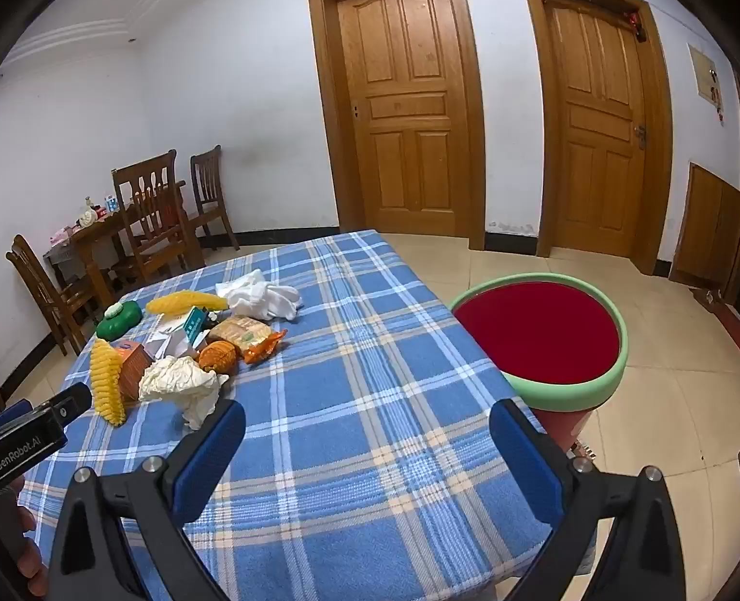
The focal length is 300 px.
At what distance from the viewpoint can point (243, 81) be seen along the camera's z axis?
1.588 metres

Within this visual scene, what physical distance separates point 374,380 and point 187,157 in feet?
9.124

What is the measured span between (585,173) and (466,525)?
2.146 m

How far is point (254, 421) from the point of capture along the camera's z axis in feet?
0.678

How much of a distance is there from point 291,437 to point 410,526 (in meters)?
0.107

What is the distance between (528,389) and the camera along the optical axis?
22.4 cm

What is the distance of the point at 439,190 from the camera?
6.181 ft

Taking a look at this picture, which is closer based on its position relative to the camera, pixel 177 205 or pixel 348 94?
pixel 177 205

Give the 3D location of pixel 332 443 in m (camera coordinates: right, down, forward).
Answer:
(-0.026, 0.098, 0.185)

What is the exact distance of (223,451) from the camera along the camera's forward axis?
83 mm

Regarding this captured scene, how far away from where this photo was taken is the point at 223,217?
7.007ft

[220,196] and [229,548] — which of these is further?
[220,196]

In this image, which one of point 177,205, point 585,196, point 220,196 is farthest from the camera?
point 220,196

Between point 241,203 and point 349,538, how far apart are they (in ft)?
8.109

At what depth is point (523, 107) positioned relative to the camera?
1.234m

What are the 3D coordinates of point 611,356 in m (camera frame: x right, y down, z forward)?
(0.294, 0.062, 0.266)

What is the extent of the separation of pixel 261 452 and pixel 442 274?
1.479m

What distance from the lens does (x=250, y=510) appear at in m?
0.142

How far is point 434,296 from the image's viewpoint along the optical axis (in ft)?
1.082

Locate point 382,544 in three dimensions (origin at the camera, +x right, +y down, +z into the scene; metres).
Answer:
(0.007, 0.133, 0.121)

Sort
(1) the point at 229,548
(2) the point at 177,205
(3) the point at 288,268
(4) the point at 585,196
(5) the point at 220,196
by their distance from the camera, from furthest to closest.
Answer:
(5) the point at 220,196, (4) the point at 585,196, (2) the point at 177,205, (3) the point at 288,268, (1) the point at 229,548

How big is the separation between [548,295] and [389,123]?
1.801 metres

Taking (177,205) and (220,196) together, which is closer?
(177,205)
